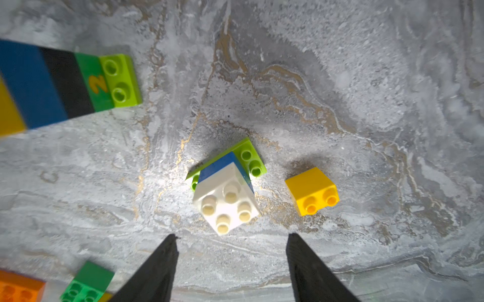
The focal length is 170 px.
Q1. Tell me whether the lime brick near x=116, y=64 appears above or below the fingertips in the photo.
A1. above

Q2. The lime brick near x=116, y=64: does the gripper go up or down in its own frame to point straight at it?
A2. up

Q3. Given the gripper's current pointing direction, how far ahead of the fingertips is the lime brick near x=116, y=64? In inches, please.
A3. 2.2 inches

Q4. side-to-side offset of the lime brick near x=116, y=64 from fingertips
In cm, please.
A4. 7.7 centimeters left

